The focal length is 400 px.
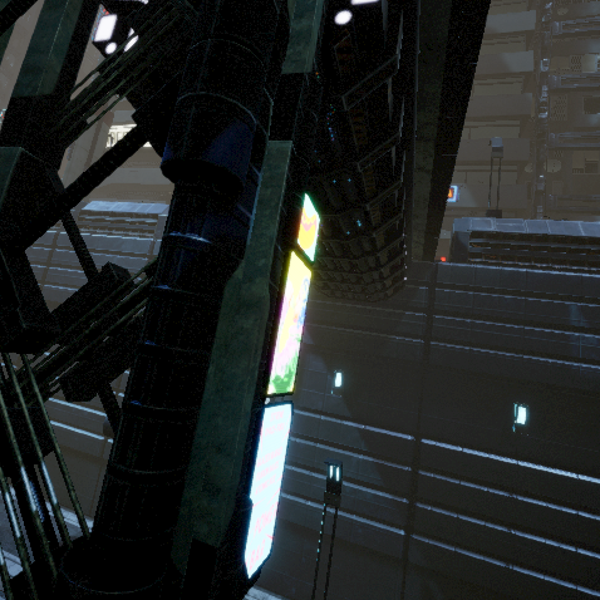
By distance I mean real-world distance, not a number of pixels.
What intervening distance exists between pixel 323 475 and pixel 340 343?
4.52 metres

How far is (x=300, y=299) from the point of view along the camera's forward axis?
371cm

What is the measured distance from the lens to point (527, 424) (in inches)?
526

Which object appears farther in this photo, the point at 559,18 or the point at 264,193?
the point at 559,18

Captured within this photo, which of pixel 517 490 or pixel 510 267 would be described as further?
pixel 510 267

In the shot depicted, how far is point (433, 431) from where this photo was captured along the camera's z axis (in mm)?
14014

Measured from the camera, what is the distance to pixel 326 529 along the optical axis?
14028mm

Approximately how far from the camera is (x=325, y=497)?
9.76 m

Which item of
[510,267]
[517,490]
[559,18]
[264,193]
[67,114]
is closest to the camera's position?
[264,193]

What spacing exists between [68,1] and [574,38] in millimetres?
36369

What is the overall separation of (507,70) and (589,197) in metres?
9.16

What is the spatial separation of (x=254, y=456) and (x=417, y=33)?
191 inches

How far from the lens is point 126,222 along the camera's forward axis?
19233 mm

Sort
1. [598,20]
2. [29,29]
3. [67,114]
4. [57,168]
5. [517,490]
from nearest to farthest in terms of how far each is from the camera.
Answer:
[67,114]
[57,168]
[517,490]
[598,20]
[29,29]

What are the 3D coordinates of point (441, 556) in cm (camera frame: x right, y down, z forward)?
(413, 763, 1317)

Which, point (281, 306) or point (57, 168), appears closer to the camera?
point (281, 306)

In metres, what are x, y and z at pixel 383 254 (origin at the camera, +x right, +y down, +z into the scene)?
(1.89, -1.10, 9.53)

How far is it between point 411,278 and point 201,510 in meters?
13.5

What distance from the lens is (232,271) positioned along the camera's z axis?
2.01 m

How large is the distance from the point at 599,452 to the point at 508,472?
8.31 ft

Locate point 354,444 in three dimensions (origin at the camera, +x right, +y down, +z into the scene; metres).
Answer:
(1.76, 4.85, 14.29)

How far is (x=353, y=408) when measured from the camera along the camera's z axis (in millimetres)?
14715

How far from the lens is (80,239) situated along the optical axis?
10.9ft
